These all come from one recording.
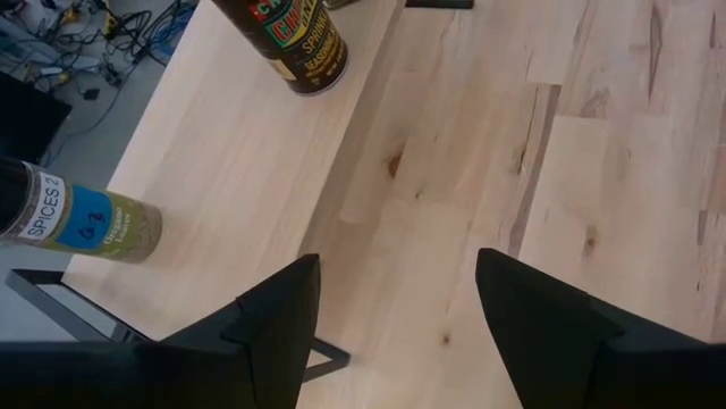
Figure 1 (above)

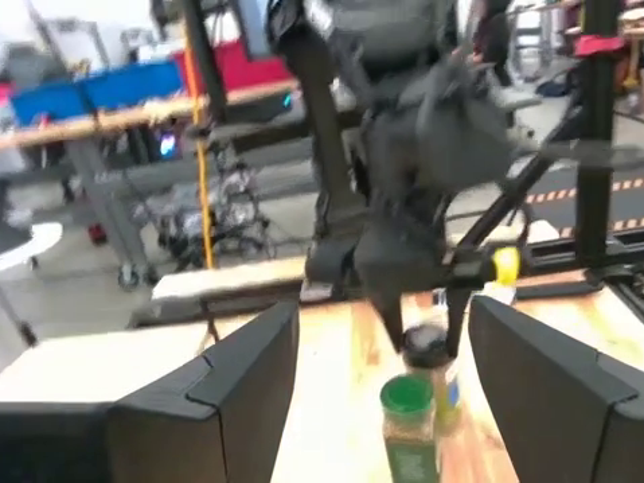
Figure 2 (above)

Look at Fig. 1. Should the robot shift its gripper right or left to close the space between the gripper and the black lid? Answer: left
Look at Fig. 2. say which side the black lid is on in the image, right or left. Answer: right
